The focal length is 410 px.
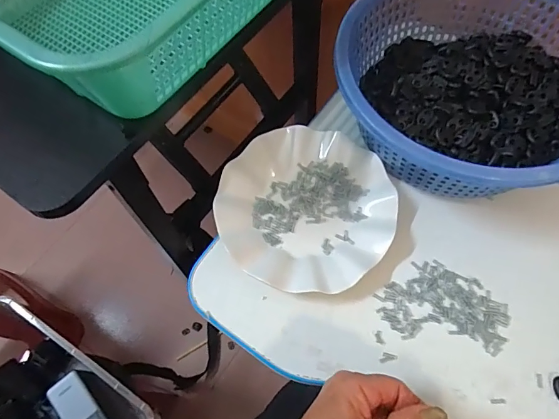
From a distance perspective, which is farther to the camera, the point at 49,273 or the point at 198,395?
the point at 49,273

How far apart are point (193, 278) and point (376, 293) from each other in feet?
0.598

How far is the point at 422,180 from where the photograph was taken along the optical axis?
40.0cm

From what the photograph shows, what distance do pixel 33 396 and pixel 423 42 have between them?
2.481ft

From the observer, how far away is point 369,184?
1.426 feet

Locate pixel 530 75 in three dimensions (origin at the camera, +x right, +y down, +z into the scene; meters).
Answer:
(0.261, -0.139, 0.422)

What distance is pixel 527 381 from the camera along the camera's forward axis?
1.169 ft

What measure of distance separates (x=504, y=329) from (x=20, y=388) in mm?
677

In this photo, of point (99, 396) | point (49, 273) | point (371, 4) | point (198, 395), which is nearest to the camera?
point (371, 4)

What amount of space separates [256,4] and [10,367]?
0.646 metres

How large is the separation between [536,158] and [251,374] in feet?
2.595

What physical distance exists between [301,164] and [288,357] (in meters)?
0.205

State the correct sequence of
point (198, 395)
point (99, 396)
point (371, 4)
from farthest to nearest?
1. point (198, 395)
2. point (99, 396)
3. point (371, 4)

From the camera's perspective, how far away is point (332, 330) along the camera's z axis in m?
0.382

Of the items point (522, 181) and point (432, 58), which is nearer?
point (522, 181)

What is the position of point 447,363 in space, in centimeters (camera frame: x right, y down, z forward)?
(15.1, 13.8, 36.5)

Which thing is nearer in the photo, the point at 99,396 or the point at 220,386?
the point at 99,396

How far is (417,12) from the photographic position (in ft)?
1.591

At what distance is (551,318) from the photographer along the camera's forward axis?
1.242 feet

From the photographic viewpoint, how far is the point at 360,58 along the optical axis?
469 millimetres

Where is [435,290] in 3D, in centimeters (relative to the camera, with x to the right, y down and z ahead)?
(15.1, 7.8, 39.4)

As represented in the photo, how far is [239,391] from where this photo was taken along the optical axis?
957mm

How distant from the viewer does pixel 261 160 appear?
449mm
